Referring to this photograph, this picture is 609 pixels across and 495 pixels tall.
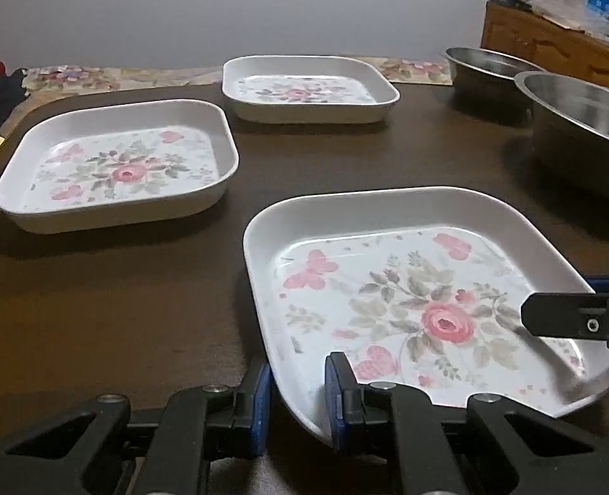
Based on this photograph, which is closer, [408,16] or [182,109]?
[182,109]

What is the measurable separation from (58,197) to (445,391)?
0.245m

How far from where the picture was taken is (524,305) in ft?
0.605

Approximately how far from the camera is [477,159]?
35.2 centimetres

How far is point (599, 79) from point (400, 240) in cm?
174.7

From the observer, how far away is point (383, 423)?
99 mm

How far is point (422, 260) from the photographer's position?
0.740 feet

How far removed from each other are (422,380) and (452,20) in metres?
2.468

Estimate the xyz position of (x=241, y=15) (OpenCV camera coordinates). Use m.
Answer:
(-0.289, -1.070, 2.015)

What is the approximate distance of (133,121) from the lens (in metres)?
0.347

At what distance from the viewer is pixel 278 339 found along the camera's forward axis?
17.5cm

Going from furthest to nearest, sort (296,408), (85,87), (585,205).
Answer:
(85,87) > (585,205) > (296,408)

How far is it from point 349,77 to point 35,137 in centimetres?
30.9

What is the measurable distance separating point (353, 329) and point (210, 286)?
0.232ft

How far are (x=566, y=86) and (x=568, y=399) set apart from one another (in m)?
0.340

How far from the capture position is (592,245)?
0.264m

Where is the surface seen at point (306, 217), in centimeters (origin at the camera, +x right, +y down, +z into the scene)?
(0.1, -1.4, 23.1)

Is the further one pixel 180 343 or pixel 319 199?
pixel 319 199

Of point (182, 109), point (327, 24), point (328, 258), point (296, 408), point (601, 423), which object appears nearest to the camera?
point (296, 408)

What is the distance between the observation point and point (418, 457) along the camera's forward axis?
0.072 m

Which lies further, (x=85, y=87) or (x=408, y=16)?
(x=408, y=16)

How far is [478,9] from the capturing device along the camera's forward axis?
217.0 cm

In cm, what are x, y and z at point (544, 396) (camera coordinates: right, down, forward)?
(9.4, 5.8, 16.4)
